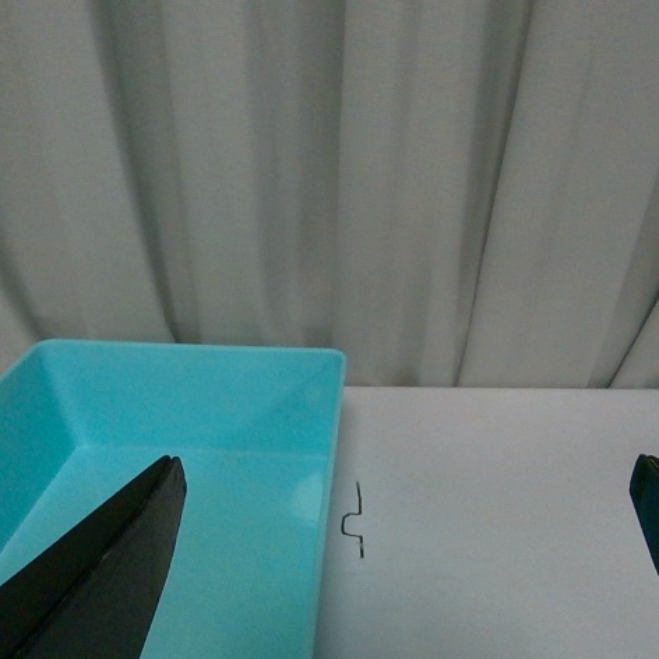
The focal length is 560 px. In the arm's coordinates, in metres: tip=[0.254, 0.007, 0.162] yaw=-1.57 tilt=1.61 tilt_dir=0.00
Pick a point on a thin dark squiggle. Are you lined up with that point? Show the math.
Thin dark squiggle: at (360, 541)
Spot straight below the gripper: below the picture
Gap right in the picture ≈ 0.007 m
Gap up in the picture ≈ 0.207 m
Picture right, in the arm's axes = (cos(yaw), sin(yaw)) = (cos(-1.57), sin(-1.57)) = (0.001, -1.000)
Picture up, in the arm's axes = (-sin(yaw), cos(yaw)) = (1.000, 0.001)
Move = gap right × picture right + gap up × picture up = 0.007 × (0.001, -1.000) + 0.207 × (1.000, 0.001) = (0.207, -0.007) m
Goal = tip + move = (0.254, 0.007) + (0.207, -0.007) = (0.461, 0.000) m
Distance to move = √(0.207² + (-0.007)²) = 0.207 m
Lined up (within 0.02 m)? 0.207 ≥ 0.02, so no
